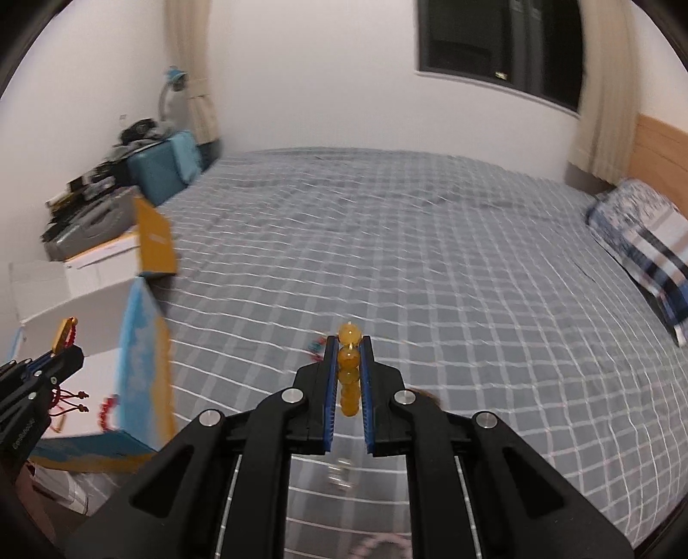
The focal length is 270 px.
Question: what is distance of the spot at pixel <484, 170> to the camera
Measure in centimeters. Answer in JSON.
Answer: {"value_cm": 90.6}

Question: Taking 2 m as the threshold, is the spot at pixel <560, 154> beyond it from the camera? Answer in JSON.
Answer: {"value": false}

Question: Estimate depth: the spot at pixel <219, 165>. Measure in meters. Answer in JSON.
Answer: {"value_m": 1.034}

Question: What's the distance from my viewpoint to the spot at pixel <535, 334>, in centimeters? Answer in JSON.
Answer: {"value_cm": 35.4}

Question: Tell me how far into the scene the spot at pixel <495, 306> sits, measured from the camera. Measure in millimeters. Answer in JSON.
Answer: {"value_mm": 416}

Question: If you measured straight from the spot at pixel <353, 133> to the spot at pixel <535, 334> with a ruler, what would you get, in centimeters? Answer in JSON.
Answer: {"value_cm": 102.4}

